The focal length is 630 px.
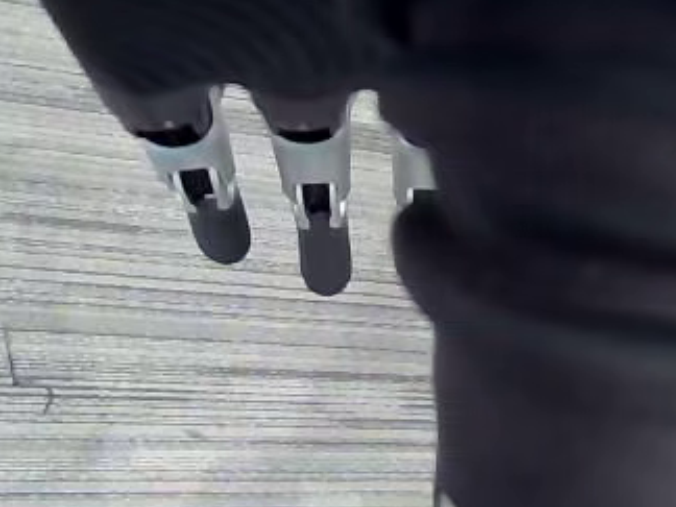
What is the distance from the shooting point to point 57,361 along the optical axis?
57.3 cm

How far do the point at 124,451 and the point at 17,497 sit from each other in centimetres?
8.9

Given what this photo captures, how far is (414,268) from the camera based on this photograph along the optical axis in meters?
0.075

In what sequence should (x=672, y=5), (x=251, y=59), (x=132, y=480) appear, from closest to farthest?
(x=672, y=5) < (x=251, y=59) < (x=132, y=480)

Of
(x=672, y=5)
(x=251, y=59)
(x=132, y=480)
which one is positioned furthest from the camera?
(x=132, y=480)

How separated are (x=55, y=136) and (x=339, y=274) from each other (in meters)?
0.529

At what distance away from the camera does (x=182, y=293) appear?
608mm

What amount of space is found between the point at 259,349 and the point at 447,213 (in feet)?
1.788

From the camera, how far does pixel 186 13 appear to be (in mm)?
82

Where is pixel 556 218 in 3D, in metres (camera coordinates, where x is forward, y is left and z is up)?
(0.058, -0.020, 0.003)

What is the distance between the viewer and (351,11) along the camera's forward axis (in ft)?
0.238

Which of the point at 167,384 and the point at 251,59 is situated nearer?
the point at 251,59

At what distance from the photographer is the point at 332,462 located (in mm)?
575

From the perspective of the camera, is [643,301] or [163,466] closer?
[643,301]

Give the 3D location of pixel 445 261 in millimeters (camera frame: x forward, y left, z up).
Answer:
(69, -12, -1)

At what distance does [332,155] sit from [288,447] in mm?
463

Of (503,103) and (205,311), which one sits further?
(205,311)

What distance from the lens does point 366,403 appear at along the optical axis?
598 millimetres

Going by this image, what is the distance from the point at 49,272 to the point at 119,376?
11.4 centimetres

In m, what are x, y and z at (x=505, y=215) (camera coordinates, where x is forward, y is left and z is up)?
(0.062, -0.017, 0.004)

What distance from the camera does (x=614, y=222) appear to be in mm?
55

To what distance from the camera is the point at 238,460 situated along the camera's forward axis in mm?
564
